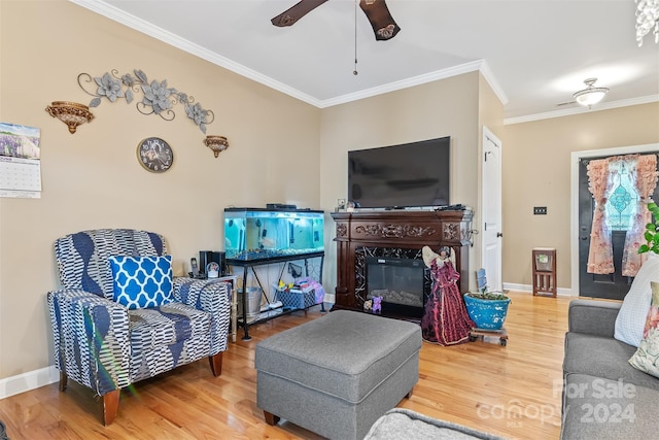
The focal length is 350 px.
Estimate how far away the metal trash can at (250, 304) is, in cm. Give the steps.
Edge pixels: (249, 286), (249, 318)
Physical span ≈ 30.9 cm
Apparent span = 318 − 286 = 32 px
Depth = focal length × physical span ÷ apparent span = 350 × 30.9 ÷ 32 = 338.0 cm
